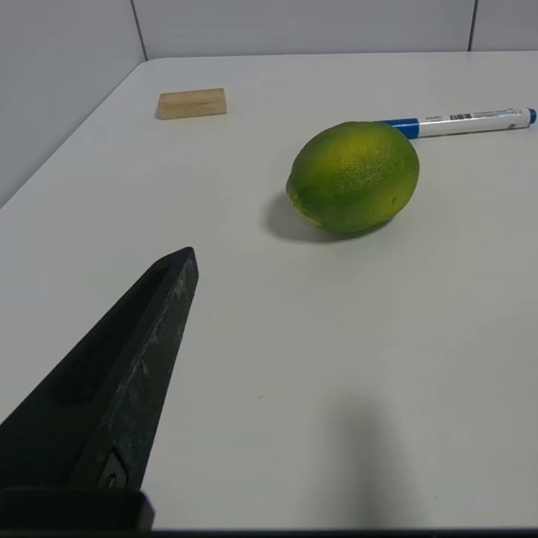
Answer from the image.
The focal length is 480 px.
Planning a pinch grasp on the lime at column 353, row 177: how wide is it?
About 8.1 cm.
